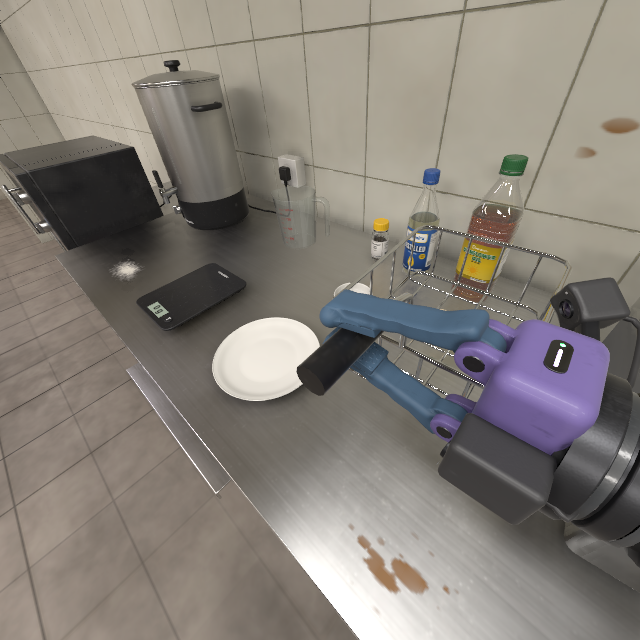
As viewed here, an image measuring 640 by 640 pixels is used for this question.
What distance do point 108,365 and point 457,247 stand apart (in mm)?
1999

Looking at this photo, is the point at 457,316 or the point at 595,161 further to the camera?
the point at 595,161

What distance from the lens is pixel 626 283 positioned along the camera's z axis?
0.557 meters

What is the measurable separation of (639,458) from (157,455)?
1.635 meters

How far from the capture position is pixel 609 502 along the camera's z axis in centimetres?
10.8

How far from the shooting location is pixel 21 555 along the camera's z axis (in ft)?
3.673

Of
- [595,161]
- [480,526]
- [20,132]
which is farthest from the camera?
[20,132]

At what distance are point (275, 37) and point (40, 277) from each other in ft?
9.977

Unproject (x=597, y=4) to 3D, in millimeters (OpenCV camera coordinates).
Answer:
(390, -443, 417)

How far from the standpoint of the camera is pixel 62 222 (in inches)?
39.48

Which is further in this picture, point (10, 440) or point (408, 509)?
point (10, 440)

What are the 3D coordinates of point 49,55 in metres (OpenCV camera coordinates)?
(-1.836, -1.795, 2.016)

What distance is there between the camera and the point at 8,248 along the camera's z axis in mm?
3149

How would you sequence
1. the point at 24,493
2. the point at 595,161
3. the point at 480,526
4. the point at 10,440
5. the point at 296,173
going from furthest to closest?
the point at 10,440, the point at 24,493, the point at 296,173, the point at 595,161, the point at 480,526

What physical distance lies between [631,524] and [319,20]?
96.7 cm

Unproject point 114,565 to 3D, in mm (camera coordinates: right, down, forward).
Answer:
(-745, 890, 1077)

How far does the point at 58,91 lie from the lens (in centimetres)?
229.6

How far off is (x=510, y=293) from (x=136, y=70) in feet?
5.885

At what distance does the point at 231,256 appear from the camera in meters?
0.869

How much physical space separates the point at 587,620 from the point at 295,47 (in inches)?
45.14

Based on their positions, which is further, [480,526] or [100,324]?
[100,324]

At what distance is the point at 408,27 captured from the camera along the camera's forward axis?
0.579 metres

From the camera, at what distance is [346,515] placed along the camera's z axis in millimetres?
369
